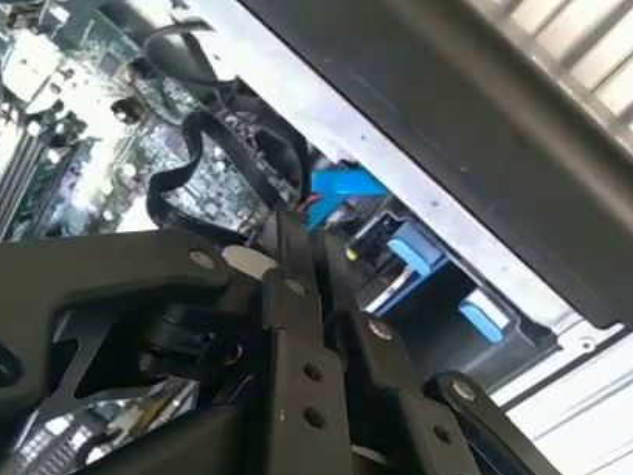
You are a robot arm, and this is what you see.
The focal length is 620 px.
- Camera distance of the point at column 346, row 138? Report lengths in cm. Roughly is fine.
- Roughly 18 cm.
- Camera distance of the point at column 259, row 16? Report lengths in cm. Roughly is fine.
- Roughly 18 cm.
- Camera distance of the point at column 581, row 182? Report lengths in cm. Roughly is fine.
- Roughly 17 cm.
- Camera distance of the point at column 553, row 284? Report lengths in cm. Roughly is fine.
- Roughly 18 cm.
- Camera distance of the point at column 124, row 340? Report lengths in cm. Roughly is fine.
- Roughly 11 cm.
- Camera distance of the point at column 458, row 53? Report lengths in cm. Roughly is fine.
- Roughly 17 cm.
